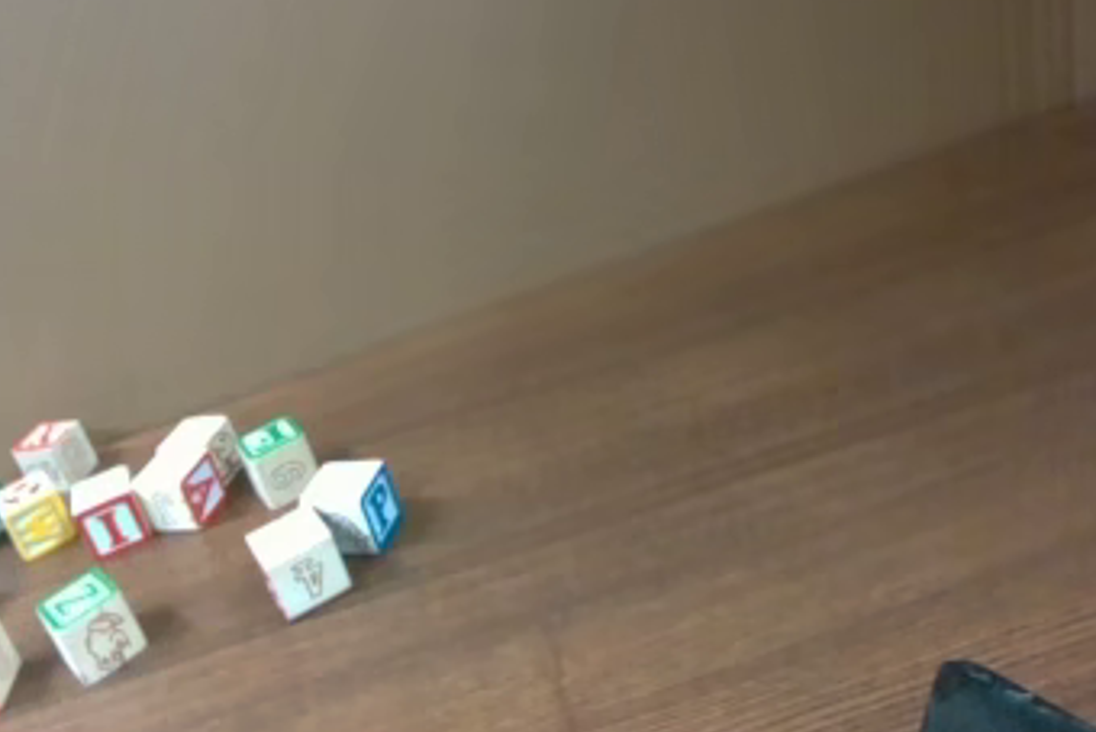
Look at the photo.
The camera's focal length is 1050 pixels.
- Reading this image like a line of Arabic text, which would you reach first, the baseball cube at pixel <85, 614> or the green-and-white cube at pixel <278, 459>?
1. the baseball cube 2. the green-and-white cube
- 2
- Would denying that the green-and-white cube at pixel <278, 459> is to the left of the baseball cube at pixel <85, 614> be a mistake?
1. yes 2. no
- 2
